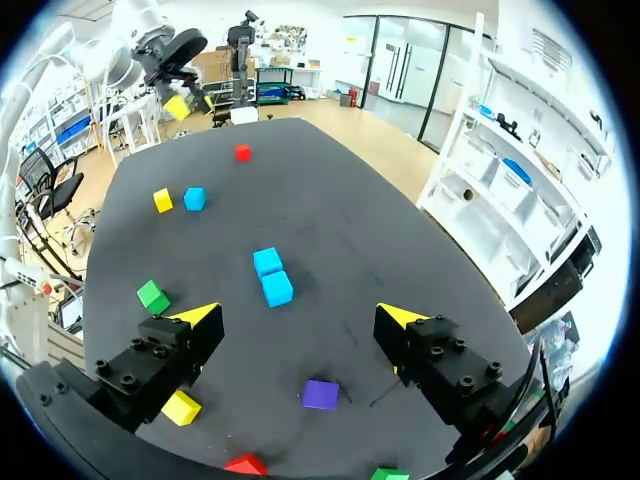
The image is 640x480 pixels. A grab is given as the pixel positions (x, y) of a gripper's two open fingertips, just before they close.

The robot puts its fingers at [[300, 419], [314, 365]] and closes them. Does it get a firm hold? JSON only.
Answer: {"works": true}

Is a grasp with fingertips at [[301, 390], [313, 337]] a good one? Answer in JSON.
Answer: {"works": false, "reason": "finger_hits_object"}

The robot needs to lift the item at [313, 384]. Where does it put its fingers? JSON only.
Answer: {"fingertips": [[292, 390], [342, 397]]}

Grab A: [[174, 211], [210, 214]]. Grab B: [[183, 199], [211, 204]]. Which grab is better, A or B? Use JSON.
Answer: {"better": "B", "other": "misses"}

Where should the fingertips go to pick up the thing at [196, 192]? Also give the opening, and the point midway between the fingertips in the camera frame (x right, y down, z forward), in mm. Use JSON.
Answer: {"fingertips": [[179, 203], [214, 203]], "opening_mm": 76, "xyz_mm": [-203, -56, 350]}

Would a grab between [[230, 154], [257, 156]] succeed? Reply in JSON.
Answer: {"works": true}

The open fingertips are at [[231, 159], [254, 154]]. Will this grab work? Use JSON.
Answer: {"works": true}

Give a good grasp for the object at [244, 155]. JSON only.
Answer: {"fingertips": [[232, 157], [254, 154]]}

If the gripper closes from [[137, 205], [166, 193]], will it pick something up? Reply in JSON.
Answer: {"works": false, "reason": "misses"}

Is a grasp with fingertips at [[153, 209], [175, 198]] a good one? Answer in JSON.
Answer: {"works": true}

